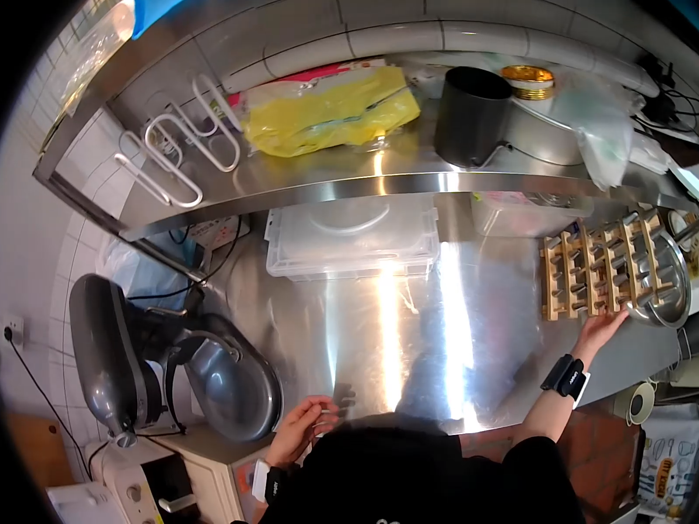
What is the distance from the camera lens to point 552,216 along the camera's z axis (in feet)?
1.584

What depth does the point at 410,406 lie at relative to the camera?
48.1cm

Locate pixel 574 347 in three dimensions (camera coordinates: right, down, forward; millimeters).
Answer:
(423, 161, 358)

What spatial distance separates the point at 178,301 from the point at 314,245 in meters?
0.425

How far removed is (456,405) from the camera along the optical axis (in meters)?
2.076

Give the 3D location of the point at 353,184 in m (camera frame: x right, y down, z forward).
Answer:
(0.007, -0.169, 0.575)

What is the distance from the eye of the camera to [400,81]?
1.006ft

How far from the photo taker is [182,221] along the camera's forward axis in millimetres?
570

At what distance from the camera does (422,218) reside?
1.661ft

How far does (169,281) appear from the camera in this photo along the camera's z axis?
0.601 metres

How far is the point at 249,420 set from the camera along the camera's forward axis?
1.664ft

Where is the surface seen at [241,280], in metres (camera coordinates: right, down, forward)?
(-0.398, 0.064, 0.932)

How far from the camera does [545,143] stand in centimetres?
24.5

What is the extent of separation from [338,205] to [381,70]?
31.5cm
